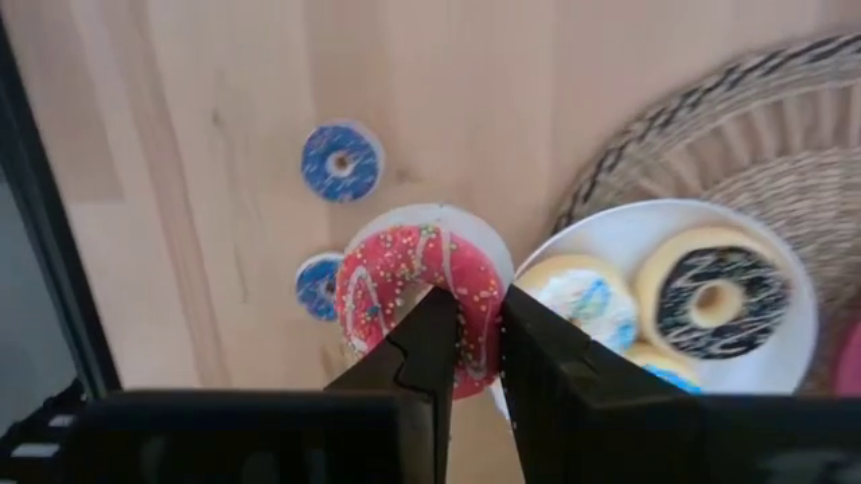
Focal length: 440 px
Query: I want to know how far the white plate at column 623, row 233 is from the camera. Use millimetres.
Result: 251
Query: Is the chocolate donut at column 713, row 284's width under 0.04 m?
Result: no
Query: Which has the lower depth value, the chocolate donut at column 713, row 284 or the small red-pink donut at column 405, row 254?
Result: small red-pink donut
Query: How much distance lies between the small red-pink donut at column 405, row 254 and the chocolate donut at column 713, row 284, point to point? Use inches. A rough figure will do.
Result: 9
